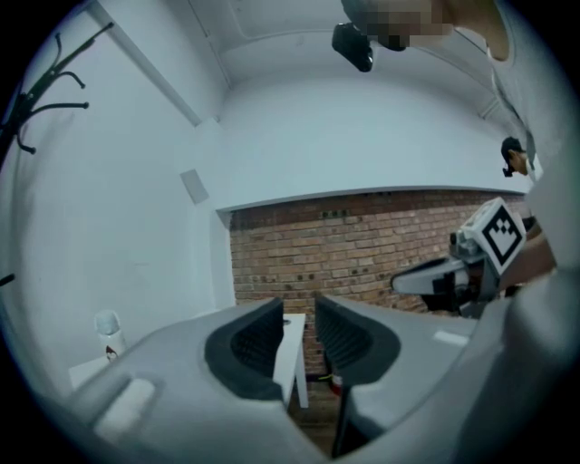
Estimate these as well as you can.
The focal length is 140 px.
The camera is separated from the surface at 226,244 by eighty-seven centimetres.
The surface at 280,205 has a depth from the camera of ninety centimetres.
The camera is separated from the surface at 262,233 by eighty-nine centimetres.
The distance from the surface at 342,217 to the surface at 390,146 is fifty-nine centimetres.
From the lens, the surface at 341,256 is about eighty-two centimetres away.
